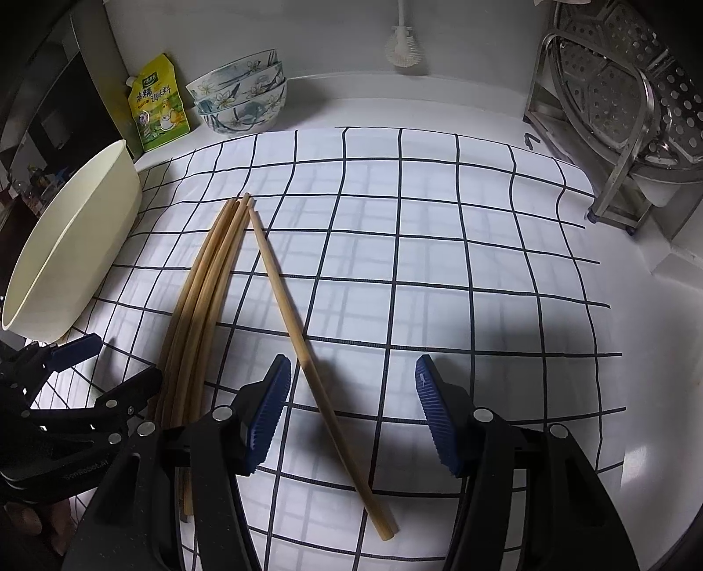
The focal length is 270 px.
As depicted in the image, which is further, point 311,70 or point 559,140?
point 311,70

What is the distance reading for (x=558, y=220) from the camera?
0.566 ft

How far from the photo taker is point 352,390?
13.3 centimetres

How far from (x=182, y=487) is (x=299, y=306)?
133 millimetres

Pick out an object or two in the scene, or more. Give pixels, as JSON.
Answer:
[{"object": "white brush", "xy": [402, 44]}]

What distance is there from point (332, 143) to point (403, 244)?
115mm

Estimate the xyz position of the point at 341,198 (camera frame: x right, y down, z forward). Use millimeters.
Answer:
(-9, -78, 199)

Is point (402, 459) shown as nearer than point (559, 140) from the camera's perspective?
Yes

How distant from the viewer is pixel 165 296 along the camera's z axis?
17.1 cm

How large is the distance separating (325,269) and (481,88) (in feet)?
1.145

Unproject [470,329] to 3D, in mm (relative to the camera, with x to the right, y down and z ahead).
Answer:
(66, 17, 141)

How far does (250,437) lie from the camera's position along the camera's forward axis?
0.069 metres

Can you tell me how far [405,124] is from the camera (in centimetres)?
25.9

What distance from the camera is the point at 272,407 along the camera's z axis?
91 millimetres

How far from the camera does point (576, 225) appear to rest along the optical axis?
0.553 feet

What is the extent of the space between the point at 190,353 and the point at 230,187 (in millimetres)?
162

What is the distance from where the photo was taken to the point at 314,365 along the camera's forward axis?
0.141 meters

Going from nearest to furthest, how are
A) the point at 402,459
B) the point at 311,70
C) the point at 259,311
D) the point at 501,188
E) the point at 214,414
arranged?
the point at 214,414, the point at 402,459, the point at 259,311, the point at 501,188, the point at 311,70
